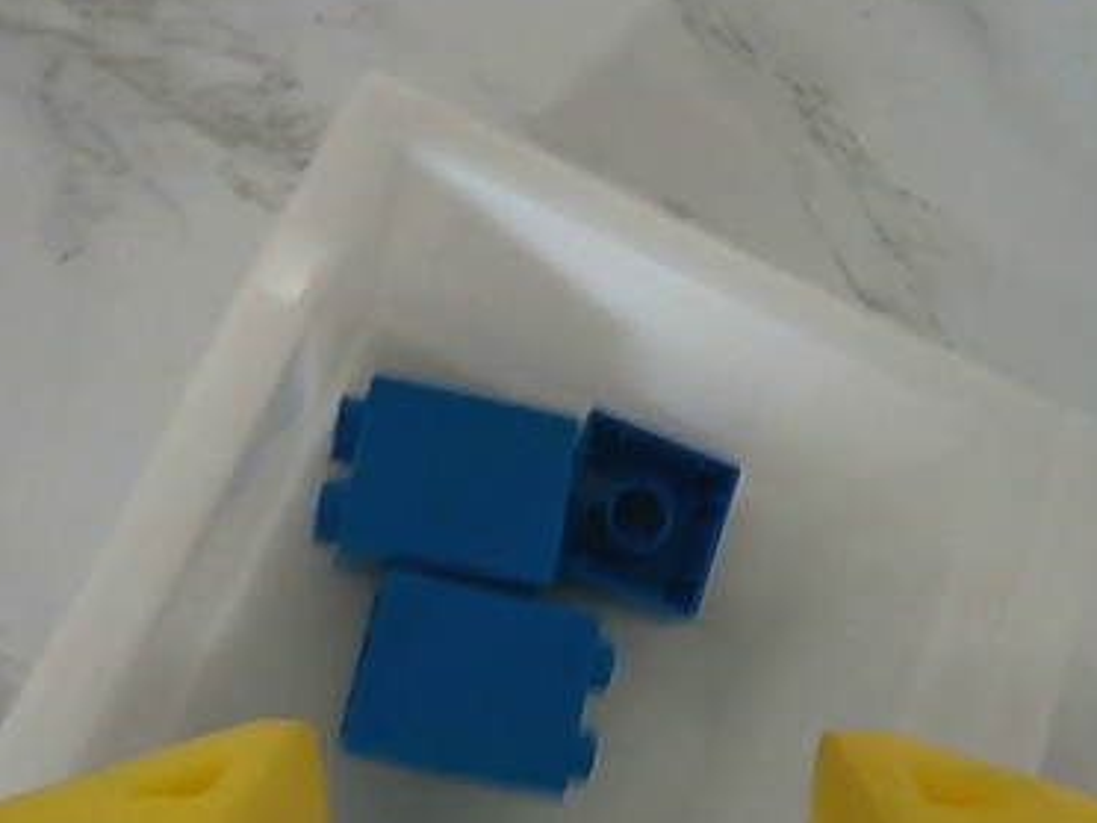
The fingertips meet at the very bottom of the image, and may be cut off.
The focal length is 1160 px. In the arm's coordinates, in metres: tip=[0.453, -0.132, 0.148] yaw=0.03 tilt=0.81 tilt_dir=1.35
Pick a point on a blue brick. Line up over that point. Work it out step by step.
Blue brick: at (476, 679)
Going straight down, the gripper lands at: (417, 755)
Error right in the image ≈ 0.009 m
Error up in the image ≈ 0.013 m
Image right, in the arm's axes = (cos(yaw), sin(yaw)) = (cos(0.03), sin(0.03)) = (1.000, 0.030)
Image up, in the arm's axes = (-sin(yaw), cos(yaw)) = (-0.030, 1.000)
Move = error right · image right + error up · image up = 0.009 · (1.000, 0.030) + 0.013 · (-0.030, 1.000) = (0.009, 0.013) m
Target = tip + move = (0.453, -0.132) + (0.009, 0.013) = (0.462, -0.119) m
Length of the move = √(0.009² + 0.013²) = 0.016 m
Lined up before the move (within 0.02 m)? 0.016 < 0.02, so yes
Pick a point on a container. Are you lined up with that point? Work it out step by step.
Container: at (959, 564)
Going straight down, the gripper lands at: (417, 755)
Error right in the image ≈ 0.075 m
Error up in the image ≈ 0.030 m
Image right, in the arm's axes = (cos(yaw), sin(yaw)) = (cos(0.03), sin(0.03)) = (1.000, 0.030)
Image up, in the arm's axes = (-sin(yaw), cos(yaw)) = (-0.030, 1.000)
Move = error right · image right + error up · image up = 0.075 · (1.000, 0.030) + 0.030 · (-0.030, 1.000) = (0.074, 0.032) m
Target = tip + move = (0.453, -0.132) + (0.074, 0.032) = (0.527, -0.100) m
Length of the move = √(0.074² + 0.032²) = 0.081 m
Lined up (within 0.02 m)? 0.081 ≥ 0.02, so no
